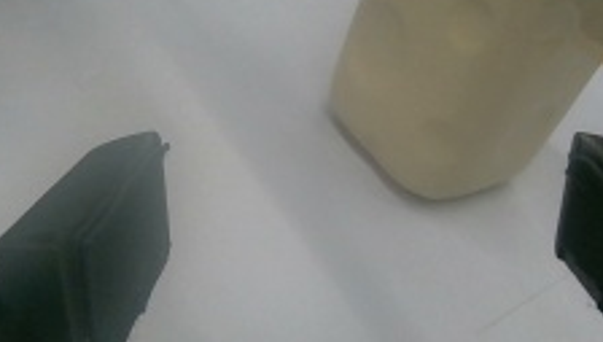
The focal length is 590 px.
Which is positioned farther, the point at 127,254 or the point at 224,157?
the point at 224,157

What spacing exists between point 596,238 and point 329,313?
115 mm

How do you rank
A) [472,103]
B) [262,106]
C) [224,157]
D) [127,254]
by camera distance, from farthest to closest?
1. [262,106]
2. [224,157]
3. [472,103]
4. [127,254]

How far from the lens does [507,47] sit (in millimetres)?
191

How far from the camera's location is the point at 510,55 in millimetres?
193

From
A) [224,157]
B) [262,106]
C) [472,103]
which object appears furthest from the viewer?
[262,106]

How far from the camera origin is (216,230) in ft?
0.672

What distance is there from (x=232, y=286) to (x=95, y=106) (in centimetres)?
9.7

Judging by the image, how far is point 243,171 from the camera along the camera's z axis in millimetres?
231

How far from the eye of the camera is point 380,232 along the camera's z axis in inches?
8.90

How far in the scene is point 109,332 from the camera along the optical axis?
0.249ft

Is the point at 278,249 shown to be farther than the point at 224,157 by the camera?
No

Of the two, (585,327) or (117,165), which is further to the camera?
(585,327)

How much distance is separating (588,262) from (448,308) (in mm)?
123

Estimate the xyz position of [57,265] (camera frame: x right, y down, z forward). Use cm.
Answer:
(-2.7, 1.0, 6.6)

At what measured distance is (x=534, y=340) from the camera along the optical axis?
0.207 m

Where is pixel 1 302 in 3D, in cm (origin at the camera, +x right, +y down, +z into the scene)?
(-3.4, 1.5, 6.8)

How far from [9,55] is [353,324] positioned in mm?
176

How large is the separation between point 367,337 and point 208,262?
5.7 cm

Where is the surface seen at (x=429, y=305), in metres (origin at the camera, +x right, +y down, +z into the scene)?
(0.045, 0.047, 0.206)

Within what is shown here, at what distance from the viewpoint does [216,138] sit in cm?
24.0

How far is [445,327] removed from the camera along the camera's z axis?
201 mm

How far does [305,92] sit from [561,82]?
11.7 cm
